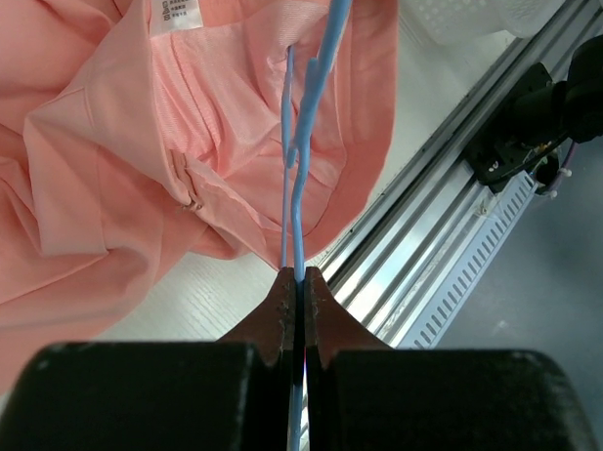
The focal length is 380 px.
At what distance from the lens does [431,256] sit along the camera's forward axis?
0.421 metres

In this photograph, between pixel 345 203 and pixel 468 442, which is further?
pixel 345 203

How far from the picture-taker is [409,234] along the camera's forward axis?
412 mm

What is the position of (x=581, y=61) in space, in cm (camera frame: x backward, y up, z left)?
(-38.4, 16.5, -28.2)

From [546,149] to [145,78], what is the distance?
0.475m

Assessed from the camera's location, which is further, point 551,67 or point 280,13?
point 551,67

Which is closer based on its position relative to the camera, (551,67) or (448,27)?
(448,27)

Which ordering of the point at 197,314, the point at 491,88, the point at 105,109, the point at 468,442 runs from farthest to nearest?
the point at 491,88 → the point at 197,314 → the point at 105,109 → the point at 468,442

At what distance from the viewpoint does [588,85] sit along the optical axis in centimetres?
36.8

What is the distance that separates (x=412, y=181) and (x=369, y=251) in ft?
0.324

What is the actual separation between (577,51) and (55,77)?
0.474 metres

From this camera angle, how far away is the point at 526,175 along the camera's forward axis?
1.639ft

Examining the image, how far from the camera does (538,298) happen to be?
0.488m

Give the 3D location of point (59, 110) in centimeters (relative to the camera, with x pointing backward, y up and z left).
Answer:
(-20.1, 6.0, 12.6)

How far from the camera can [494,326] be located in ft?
1.482

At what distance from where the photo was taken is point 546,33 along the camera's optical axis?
0.554 m

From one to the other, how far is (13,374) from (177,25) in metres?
0.256

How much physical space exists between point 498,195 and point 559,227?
12.4cm

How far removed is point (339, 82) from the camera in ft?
1.001

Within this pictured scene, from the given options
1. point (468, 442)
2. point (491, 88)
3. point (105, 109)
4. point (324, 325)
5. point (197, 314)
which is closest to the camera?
point (468, 442)

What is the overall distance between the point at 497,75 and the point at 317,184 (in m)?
0.335

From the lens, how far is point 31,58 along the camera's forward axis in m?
0.228

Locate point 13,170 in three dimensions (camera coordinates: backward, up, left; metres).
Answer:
(-0.245, 0.035, 0.182)
